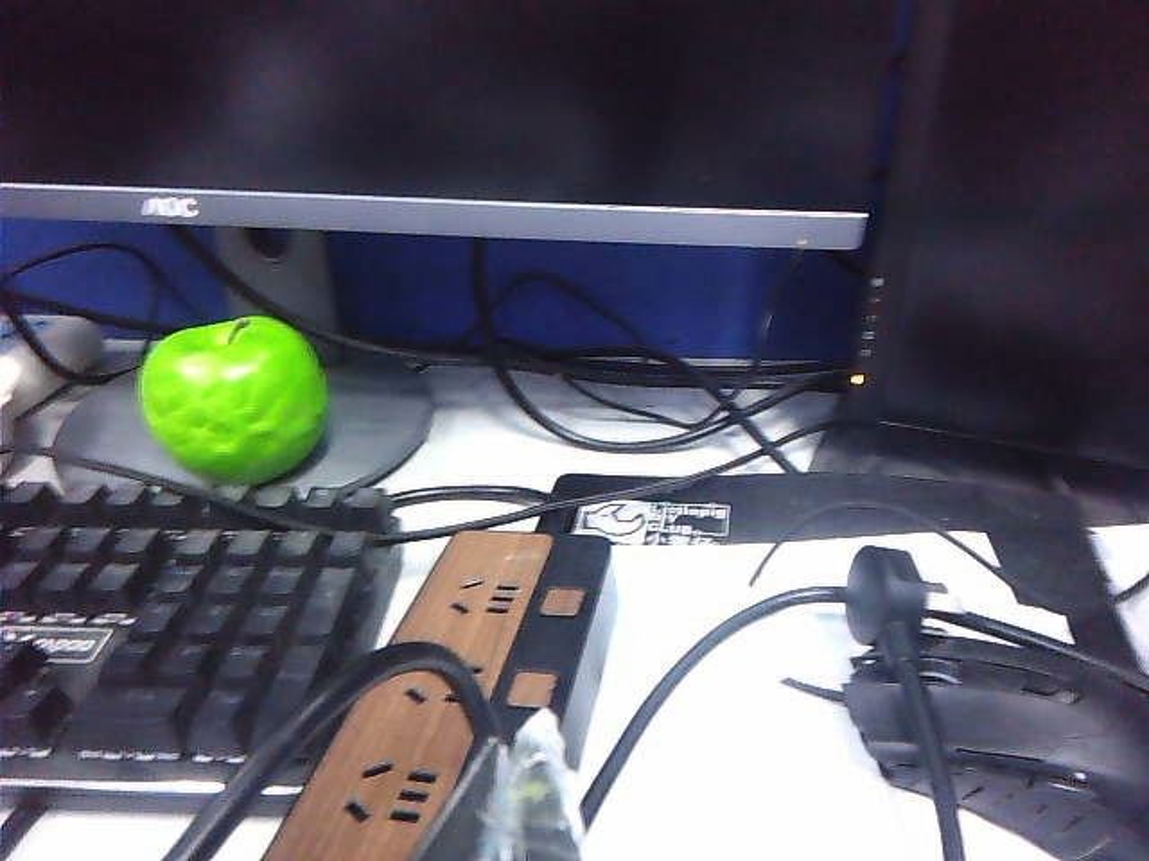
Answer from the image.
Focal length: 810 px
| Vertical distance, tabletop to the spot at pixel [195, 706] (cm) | 4.1 |
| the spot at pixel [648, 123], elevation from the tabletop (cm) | 17.4 |
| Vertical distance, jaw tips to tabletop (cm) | 15.8 |
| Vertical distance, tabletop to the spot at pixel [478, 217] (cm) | 13.9 |
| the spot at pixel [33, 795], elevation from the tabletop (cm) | 2.3 |
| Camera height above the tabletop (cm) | 23.8 |
